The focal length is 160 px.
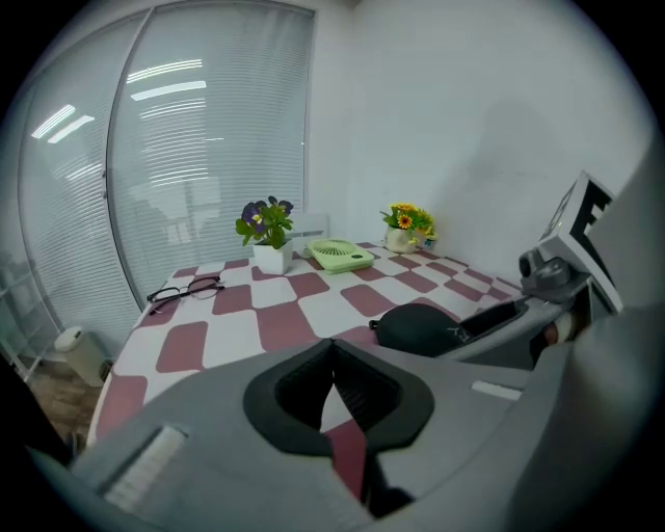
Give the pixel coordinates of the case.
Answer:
(417, 328)

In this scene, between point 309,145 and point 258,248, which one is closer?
point 258,248

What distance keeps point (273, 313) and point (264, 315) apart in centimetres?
1.3

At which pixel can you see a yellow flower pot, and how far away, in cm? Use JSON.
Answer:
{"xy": [407, 223], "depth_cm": 38.1}

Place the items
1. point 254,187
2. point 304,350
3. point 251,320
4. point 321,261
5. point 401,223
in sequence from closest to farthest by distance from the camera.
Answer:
point 304,350 → point 251,320 → point 321,261 → point 401,223 → point 254,187

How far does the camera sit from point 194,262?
66.1cm

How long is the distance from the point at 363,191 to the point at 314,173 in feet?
0.932

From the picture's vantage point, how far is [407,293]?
0.265 meters

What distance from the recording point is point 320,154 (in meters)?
0.752

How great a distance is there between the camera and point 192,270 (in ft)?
1.034

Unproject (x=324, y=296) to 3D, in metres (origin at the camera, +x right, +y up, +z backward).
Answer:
(-0.012, -0.053, -0.253)

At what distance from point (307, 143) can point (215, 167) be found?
1.551ft

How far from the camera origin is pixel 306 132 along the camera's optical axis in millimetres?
676

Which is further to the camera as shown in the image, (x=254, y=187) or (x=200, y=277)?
(x=254, y=187)

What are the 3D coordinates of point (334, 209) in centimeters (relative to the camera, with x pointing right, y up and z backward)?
(1.1, 33.1, -90.7)

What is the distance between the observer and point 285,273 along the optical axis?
321 mm

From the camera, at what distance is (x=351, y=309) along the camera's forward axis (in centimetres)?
22.4

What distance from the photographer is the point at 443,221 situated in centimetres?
46.7

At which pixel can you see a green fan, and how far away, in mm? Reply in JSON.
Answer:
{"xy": [338, 256], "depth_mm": 350}

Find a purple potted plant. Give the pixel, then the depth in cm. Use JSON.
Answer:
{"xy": [269, 225], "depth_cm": 27.0}

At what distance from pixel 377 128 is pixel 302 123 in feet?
1.277
